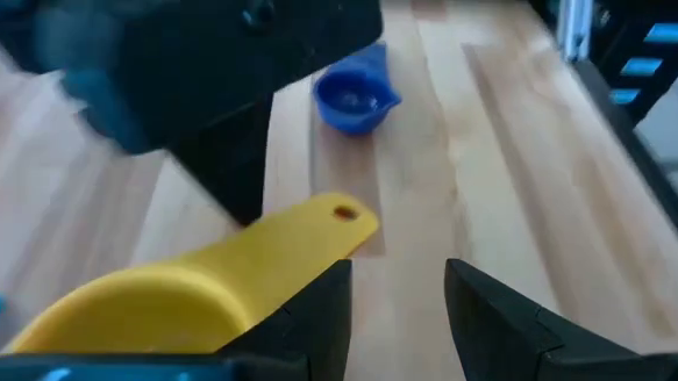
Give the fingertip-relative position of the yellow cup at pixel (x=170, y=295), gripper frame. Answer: You'd move 75 mm to the left, 12 mm down and 9 mm forward.
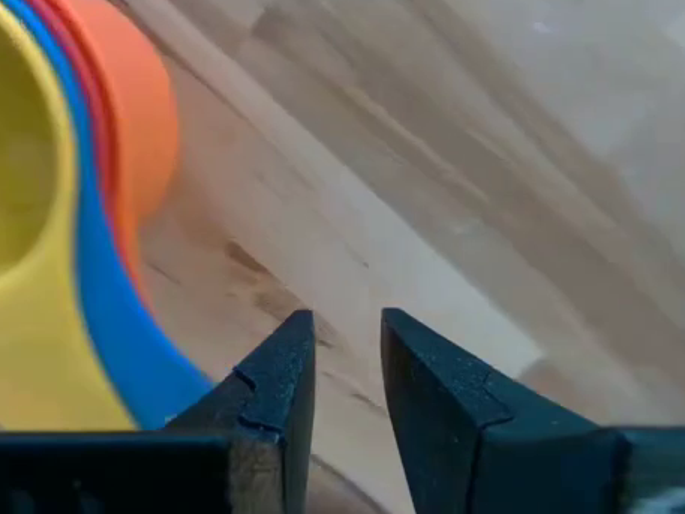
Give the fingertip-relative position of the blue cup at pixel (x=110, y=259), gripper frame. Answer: You'd move 52 mm to the left, 17 mm up and 1 mm back.
